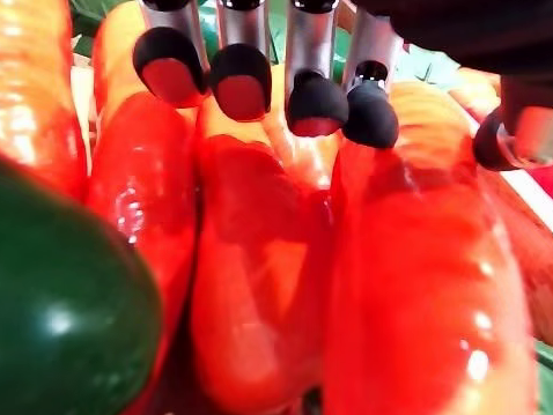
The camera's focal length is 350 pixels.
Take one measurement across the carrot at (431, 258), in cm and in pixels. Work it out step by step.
Real size ≈ 4.2 cm
Endpoints: (334, 258), (513, 258)
Size in pixels = 513 - 334 = 179 px
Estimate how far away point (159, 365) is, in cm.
8.7
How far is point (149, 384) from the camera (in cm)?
8.2
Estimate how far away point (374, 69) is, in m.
0.110
